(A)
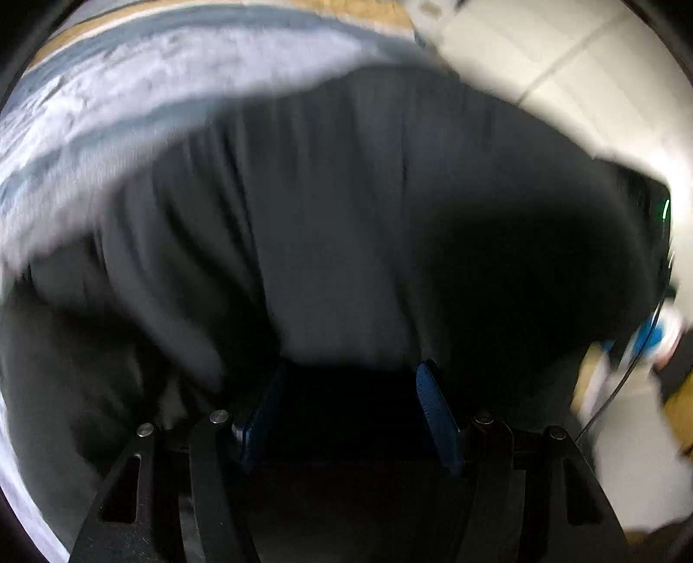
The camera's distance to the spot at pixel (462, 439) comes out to 0.072 metres.
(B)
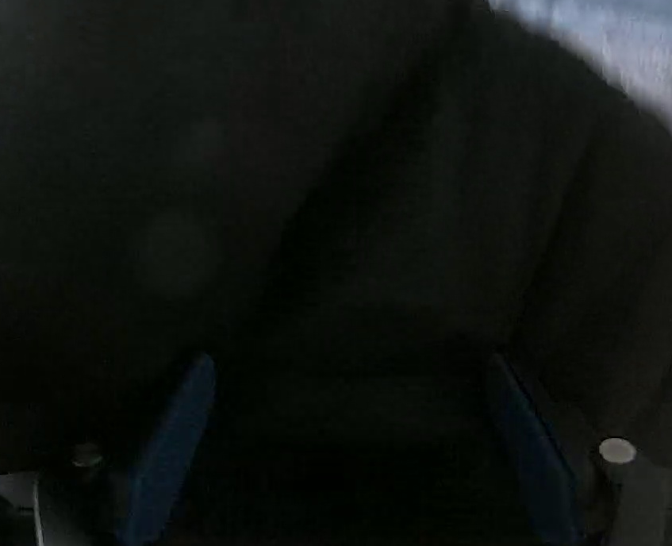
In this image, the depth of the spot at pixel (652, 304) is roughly 0.128 metres.
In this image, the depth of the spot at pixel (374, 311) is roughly 0.108 metres.
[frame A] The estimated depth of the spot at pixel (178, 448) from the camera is 0.063 metres.
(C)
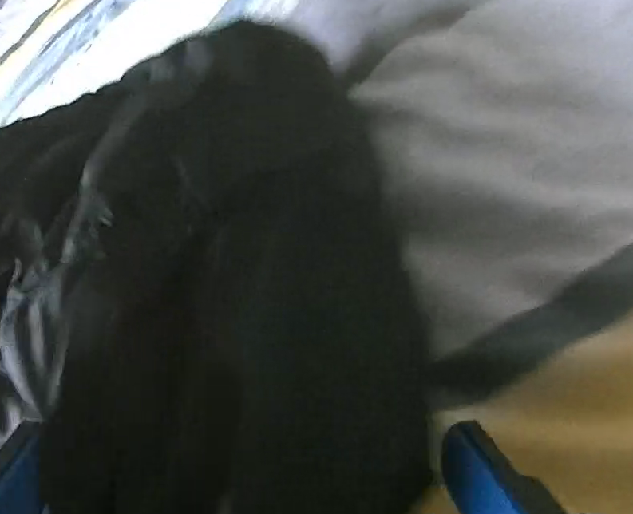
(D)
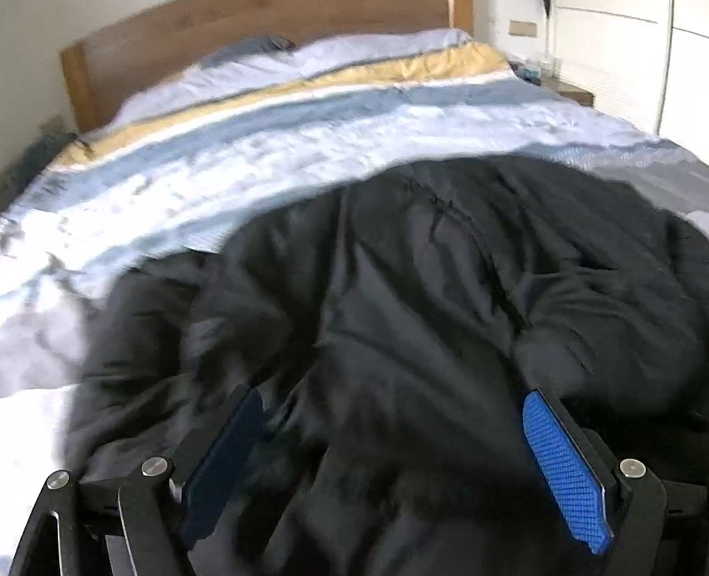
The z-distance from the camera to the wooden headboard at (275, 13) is 1.205 metres.
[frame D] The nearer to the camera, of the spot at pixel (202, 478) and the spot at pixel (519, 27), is the spot at pixel (202, 478).
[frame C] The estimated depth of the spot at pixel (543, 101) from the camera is 0.212 metres.
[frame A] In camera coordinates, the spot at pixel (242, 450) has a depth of 0.073 metres.
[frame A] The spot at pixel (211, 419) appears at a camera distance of 0.074 metres.
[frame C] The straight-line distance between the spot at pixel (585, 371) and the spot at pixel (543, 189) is 0.080 metres.
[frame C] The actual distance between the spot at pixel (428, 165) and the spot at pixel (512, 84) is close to 0.065 metres.
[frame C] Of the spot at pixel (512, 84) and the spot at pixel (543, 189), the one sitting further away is the spot at pixel (512, 84).
